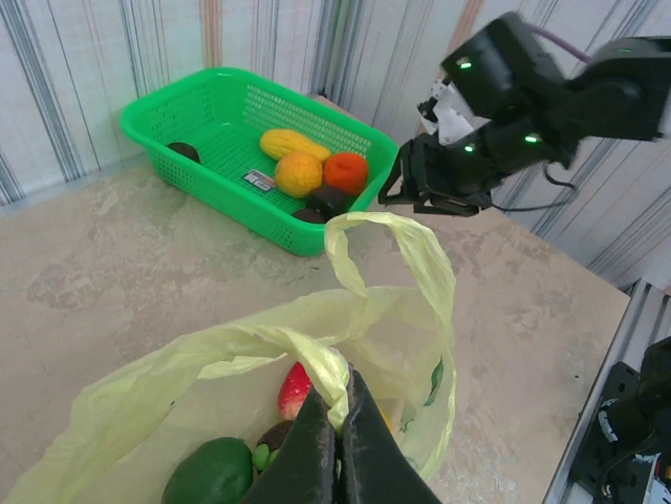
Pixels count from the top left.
### Which is closest to the camera between the point at (466, 167) and the point at (121, 62)? Tell me briefly.
Closer: the point at (466, 167)

### Could you estimate how far the point at (348, 129) is from the camera? (in centimetres) Tell me briefly.
Maybe 67.2 cm.

### depth of the point at (79, 384)
(in centimetres) Tell me briefly.
Depth: 41.9 cm.

### When you look at this picture and think about how far things are from the camera, which would you say is nearer, the point at (319, 200) or the point at (215, 137)? Answer in a sentence.
The point at (319, 200) is the nearer one.

### What's the distance from my viewpoint to the point at (436, 192)? (in centimetres) Tell me briefly.
About 41.7 cm from the camera.

### How far apart are the point at (466, 167) and the point at (79, 384) in real space, point to point? (in centimetres) Answer in a sentence.
I'd say 45.3 cm.

